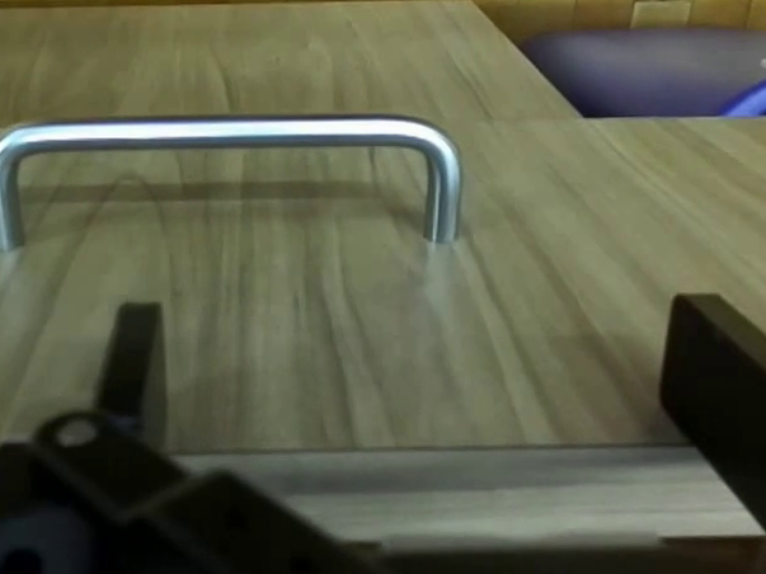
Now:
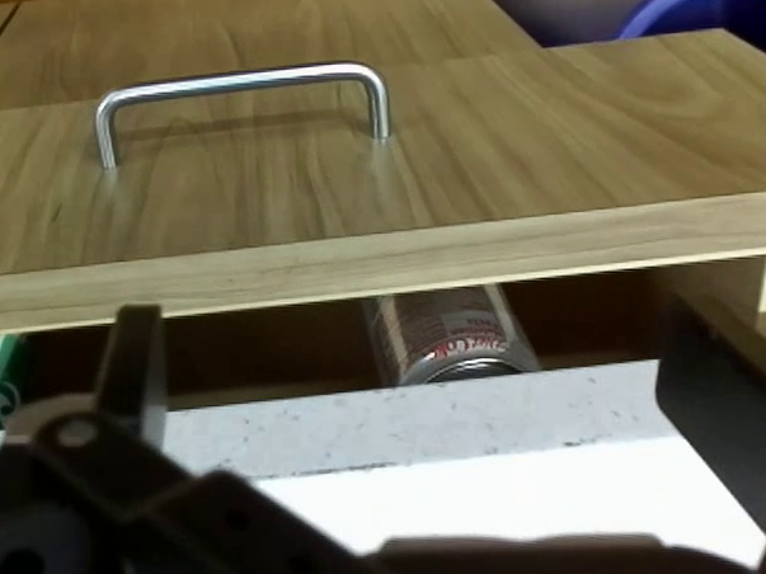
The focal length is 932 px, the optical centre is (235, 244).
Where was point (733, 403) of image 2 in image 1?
on the gripper
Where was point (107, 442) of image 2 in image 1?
on the gripper
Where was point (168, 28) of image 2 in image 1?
[152, 58]
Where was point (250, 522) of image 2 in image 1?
on the gripper
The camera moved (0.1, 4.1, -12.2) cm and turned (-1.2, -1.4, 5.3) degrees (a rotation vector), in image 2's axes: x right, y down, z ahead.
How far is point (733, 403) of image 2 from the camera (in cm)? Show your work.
Same point in image 1: it moves with the camera, so can't triangulate
Depth ~ 13.8 cm
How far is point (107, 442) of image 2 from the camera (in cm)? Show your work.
Same point in image 1: it moves with the camera, so can't triangulate
Depth ~ 11.4 cm
